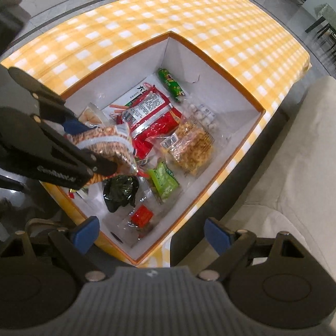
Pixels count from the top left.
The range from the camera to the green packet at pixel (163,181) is 28.3 centimeters.
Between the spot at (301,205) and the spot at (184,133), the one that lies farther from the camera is the spot at (301,205).
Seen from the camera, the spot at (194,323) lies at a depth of 3.5 centimeters.
